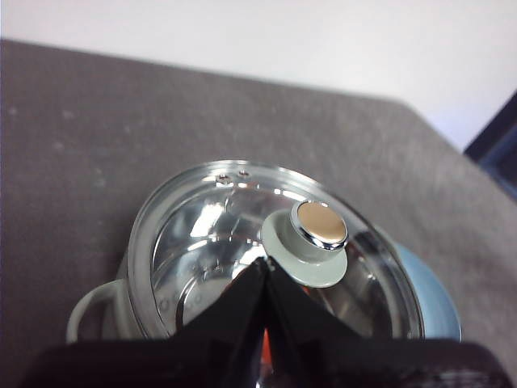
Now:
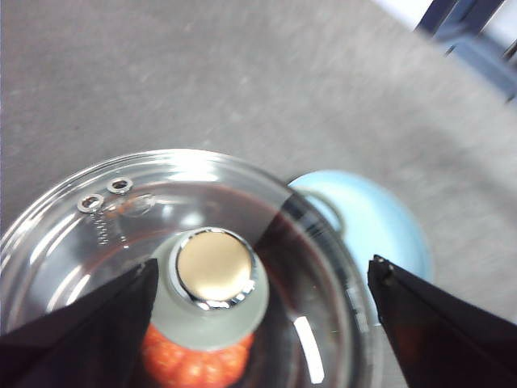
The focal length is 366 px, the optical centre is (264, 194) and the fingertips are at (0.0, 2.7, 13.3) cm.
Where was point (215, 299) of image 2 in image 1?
[320, 240]
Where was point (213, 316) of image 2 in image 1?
[310, 262]
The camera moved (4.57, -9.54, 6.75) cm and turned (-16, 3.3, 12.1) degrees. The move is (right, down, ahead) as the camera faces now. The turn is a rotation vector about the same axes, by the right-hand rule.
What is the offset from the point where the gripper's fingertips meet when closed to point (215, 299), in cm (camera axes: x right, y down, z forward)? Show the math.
In image 1: (320, 240)
Lens distortion: small
With the camera's turn undone = (320, 240) rotated by (16, -3.3, -12.1) degrees = (297, 127)
Disparity in y = 127 - 299 = -172 px
Pixels from centre = 127 - 194 = -67 px
Depth = (focal length * move down - pixels from centre * move ahead) / disparity = (366 * (-9.54) - (-67) * 6.75) / (-172) = (-3491.64 - (-452.25)) / (-172) = -3039.39 / (-172) = 17.7 cm
Right of the camera = (x - centre x) * depth / focal length = (215 - 264) * 17.7 / 366 = -2.4 cm
Down from the camera = (y - centre y) * depth / focal length = (299 - 194) * 17.7 / 366 = 5.1 cm
Offset = (right, down, depth) - fingertips = (-2.4, 5.1, 17.7) - (0.0, 2.7, 13.3) = (-2.4, 2.4, 4.4) cm
Would the fingertips close on that exact spot? no
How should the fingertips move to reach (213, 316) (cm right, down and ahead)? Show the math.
In image 1: (310, 262)
Lens distortion: small
With the camera's turn undone = (310, 262) rotated by (16, -3.3, -12.1) degrees = (291, 151)
Disparity in y = 151 - 316 = -165 px
Pixels from centre = 151 - 194 = -43 px
Depth = (focal length * move down - pixels from centre * move ahead) / disparity = (366 * (-9.54) - (-43) * 6.75) / (-165) = (-3491.64 - (-290.25)) / (-165) = -3201.39 / (-165) = 19.4 cm
Right of the camera = (x - centre x) * depth / focal length = (213 - 264) * 19.4 / 366 = -2.7 cm
Down from the camera = (y - centre y) * depth / focal length = (316 - 194) * 19.4 / 366 = 6.5 cm
Offset = (right, down, depth) - fingertips = (-2.7, 6.5, 19.4) - (0.0, 2.7, 13.3) = (-2.7, 3.8, 6.1) cm
Would the fingertips close on that exact spot? no
